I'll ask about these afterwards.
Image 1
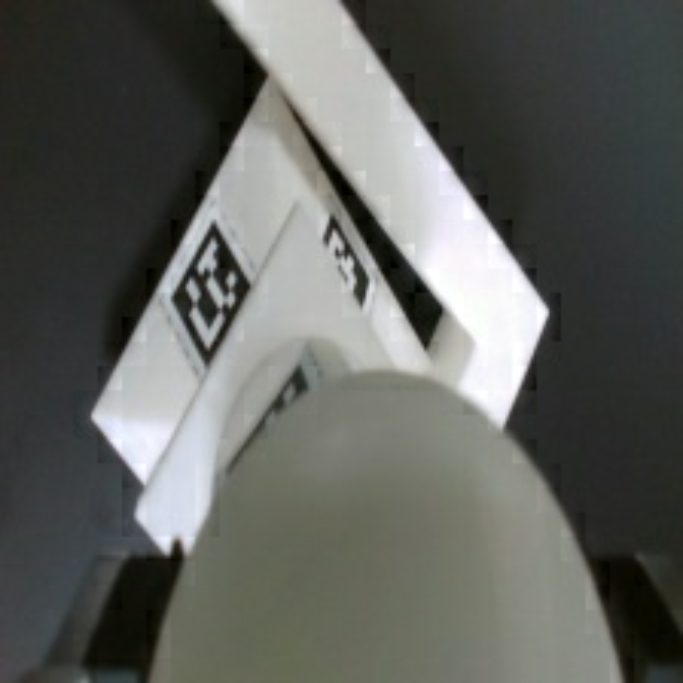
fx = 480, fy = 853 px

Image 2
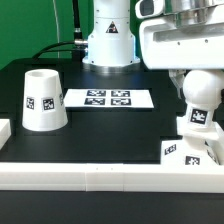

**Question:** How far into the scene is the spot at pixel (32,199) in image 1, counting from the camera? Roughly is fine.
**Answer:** 16 cm

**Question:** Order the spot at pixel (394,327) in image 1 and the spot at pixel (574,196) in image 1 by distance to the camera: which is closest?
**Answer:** The spot at pixel (394,327) in image 1

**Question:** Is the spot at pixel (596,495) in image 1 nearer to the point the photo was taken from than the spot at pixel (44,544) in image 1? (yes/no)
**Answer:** No

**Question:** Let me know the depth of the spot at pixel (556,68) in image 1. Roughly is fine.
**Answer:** 19 cm

